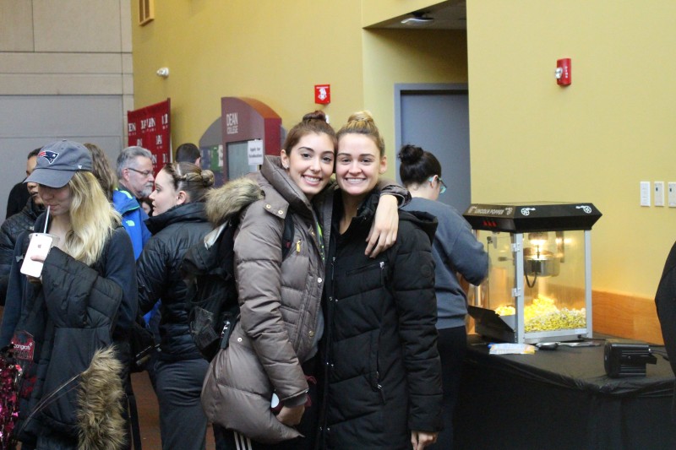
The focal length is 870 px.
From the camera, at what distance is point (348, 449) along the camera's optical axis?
2.91 meters

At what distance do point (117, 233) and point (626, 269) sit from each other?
8.87ft

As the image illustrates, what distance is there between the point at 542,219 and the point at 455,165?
11.0 ft

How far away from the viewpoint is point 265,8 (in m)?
8.89

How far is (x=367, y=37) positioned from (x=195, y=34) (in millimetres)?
4598

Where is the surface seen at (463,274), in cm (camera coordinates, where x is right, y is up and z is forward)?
(58, -23, 403)

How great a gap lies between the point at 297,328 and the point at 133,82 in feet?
40.6

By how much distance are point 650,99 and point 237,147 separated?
5.49 meters

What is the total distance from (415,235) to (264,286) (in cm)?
57

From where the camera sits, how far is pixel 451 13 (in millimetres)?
6512

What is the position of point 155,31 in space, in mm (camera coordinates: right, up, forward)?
(-2708, 2878, 12953)

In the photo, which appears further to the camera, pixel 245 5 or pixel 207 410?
pixel 245 5

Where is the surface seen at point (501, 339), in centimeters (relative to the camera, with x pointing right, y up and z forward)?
(81, -57, 431)

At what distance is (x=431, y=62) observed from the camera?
736 centimetres

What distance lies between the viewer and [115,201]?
4.72 meters

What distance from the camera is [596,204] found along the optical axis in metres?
4.77

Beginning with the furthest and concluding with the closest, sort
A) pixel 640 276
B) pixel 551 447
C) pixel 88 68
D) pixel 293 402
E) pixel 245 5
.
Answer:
pixel 88 68 → pixel 245 5 → pixel 640 276 → pixel 551 447 → pixel 293 402

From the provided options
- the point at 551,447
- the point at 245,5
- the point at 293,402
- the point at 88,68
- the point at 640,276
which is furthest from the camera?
the point at 88,68

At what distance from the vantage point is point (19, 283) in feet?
10.9

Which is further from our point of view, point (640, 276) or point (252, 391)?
point (640, 276)

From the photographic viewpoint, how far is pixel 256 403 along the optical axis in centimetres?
270

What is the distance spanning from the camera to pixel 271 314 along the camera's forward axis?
266cm
